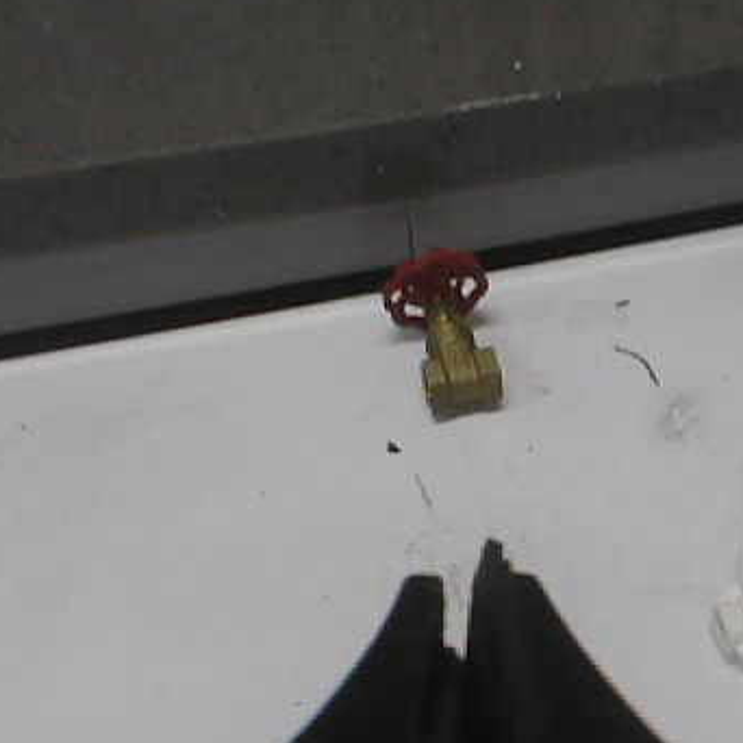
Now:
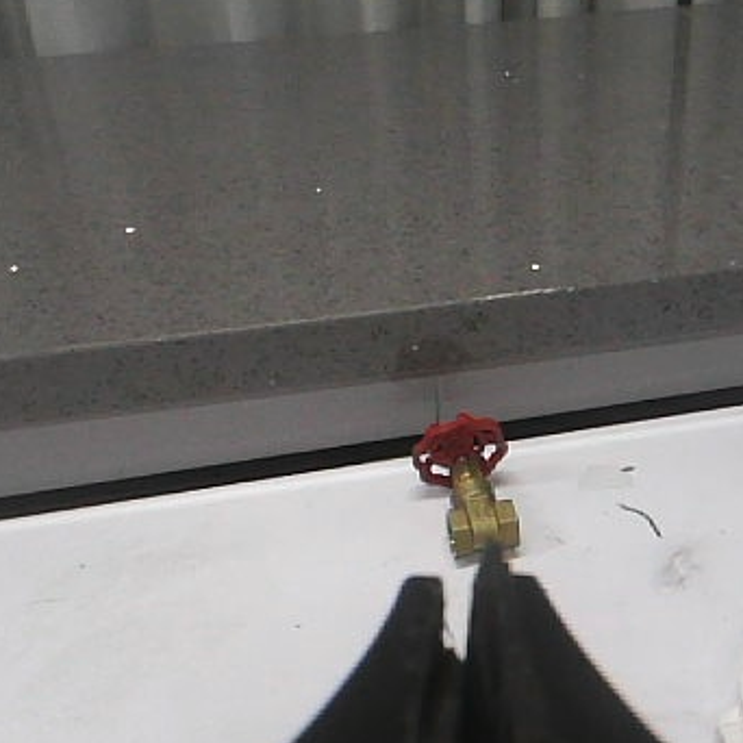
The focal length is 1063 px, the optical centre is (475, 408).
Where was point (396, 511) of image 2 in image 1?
[365, 358]
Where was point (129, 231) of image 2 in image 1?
[46, 26]
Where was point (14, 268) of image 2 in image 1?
out of view
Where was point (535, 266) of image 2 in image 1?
[518, 64]
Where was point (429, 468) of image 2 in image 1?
[401, 309]
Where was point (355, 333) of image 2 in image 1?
[310, 154]
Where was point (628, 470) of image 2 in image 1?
[623, 305]
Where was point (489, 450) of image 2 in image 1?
[469, 286]
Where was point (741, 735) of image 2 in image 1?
[742, 615]
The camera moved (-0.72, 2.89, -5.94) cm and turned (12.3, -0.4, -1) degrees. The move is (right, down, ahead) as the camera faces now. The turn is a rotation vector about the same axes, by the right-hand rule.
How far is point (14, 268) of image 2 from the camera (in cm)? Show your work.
Match in image 1: out of view, so can't triangulate
Estimated depth ≈ 62.8 cm
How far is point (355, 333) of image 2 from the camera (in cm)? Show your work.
Match in image 1: (310, 154)
Lens distortion: small
Without the rotation = (310, 154) rotated by (-12.3, 0.4, 1) degrees = (324, 384)
Parallax in y = 384 - 333 = 51 px
Pixels from centre = 384 - 408 = -24 px
Depth = (focal length * move down - pixels from centre * move ahead) / parallax = (1063 * 2.89 - (-24) * (-5.94)) / 51 = (3072.07 - 142.56) / 51 = 2929.51 / 51 = 57.4 cm
